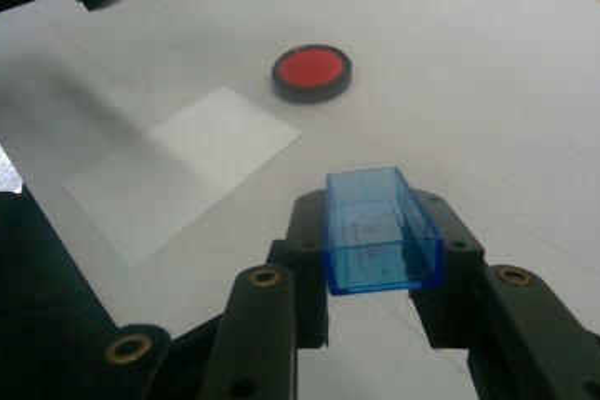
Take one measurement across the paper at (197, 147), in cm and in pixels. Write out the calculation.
True size ~ 14.6 cm
Edge pixels: (98, 226), (253, 104)
Size in pixels = sqrt((253 - 98)**2 + (226 - 104)**2) = 197 px
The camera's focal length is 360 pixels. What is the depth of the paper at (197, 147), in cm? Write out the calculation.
Distance from the camera = focal length * true size / size in pixels = 360 * 14.6 / 197 = 26.7 cm
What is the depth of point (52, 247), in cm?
23.8
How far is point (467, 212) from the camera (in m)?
0.225
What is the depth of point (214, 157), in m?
0.270
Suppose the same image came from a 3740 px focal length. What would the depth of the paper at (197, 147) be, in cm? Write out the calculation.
Distance from the camera = focal length * true size / size in pixels = 3740 * 14.6 / 197 = 277.2 cm
